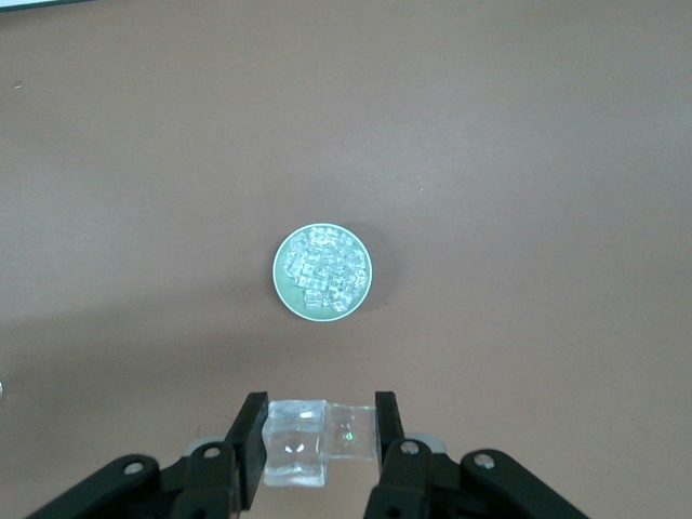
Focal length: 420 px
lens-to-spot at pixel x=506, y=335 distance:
62.3 centimetres.
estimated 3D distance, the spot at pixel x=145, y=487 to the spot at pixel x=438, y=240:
54.4 centimetres.
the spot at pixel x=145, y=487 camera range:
10.3 centimetres.
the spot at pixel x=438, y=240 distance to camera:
60.9 centimetres.
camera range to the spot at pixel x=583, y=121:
59.0 centimetres.
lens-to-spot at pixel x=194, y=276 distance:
61.8 centimetres.
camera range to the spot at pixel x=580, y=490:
64.8 centimetres.
